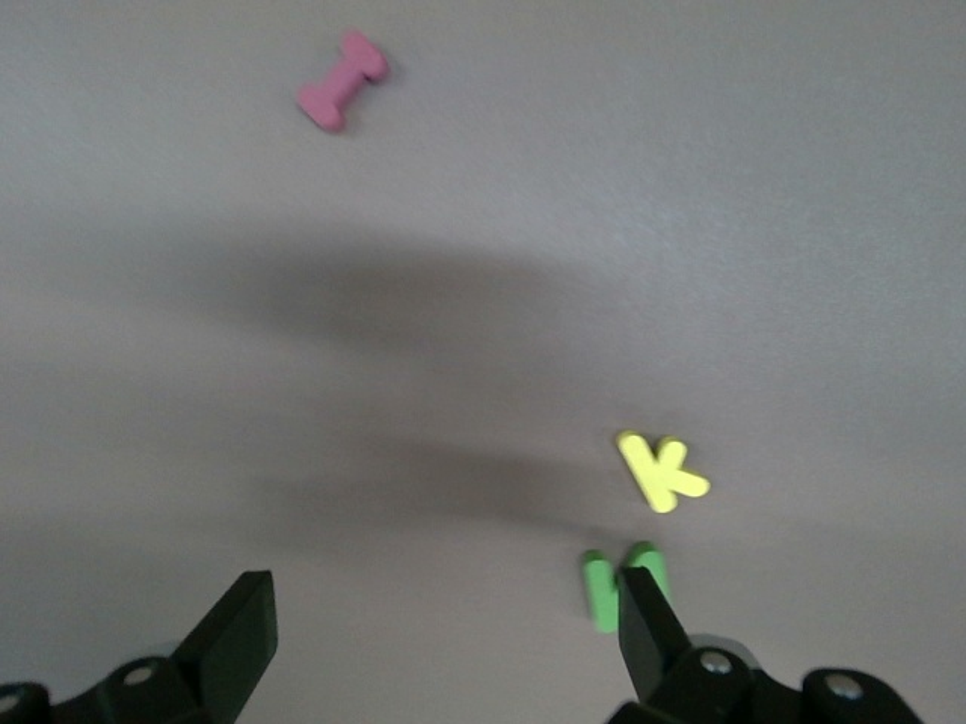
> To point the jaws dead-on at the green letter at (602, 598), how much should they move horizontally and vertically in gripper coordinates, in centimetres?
Right 5.7 cm, then down 3.9 cm.
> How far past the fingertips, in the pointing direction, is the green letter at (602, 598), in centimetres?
About 5.9 cm.
